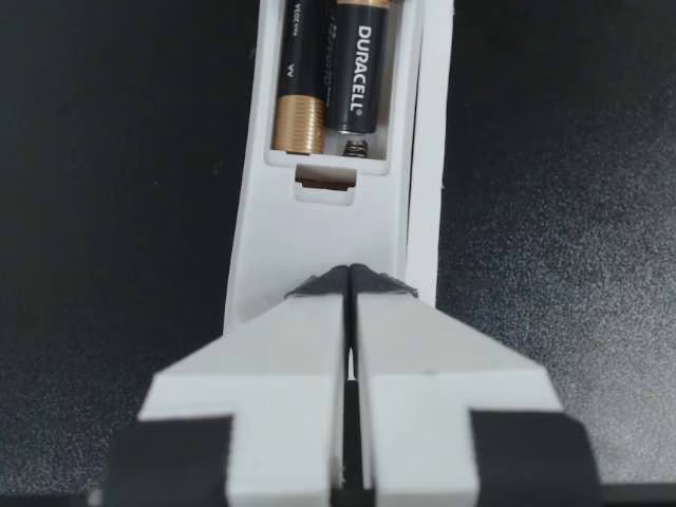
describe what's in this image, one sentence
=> A gripper with white fingers is over a white device whose open battery compartment holds two Duracell batteries, on a black speckled surface.
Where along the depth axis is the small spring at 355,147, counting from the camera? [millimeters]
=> 183
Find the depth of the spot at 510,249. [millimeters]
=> 202
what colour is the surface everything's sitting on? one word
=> Black
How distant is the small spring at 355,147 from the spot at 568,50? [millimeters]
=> 78
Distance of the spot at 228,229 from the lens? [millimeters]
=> 201
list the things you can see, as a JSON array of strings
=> ["white device with open battery compartment", "battery", "battery", "spring contact", "gripper fingers", "black speckled surface"]
